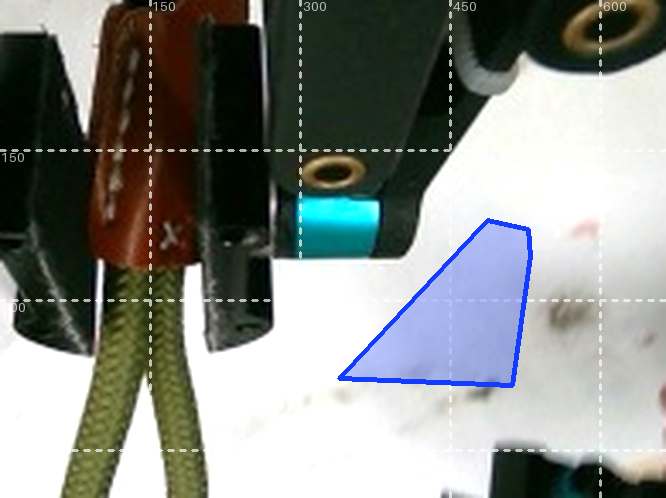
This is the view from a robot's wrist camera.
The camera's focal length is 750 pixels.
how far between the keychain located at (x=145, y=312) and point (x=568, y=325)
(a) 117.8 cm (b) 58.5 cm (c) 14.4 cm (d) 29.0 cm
(d)
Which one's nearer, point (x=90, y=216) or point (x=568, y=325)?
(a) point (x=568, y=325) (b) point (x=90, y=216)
(b)
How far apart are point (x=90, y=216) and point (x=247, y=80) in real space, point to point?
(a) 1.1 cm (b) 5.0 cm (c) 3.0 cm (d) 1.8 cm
(c)
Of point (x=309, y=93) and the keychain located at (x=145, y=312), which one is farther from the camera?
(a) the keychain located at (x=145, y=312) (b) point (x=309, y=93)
(a)
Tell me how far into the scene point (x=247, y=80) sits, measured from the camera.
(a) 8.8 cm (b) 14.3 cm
(a)
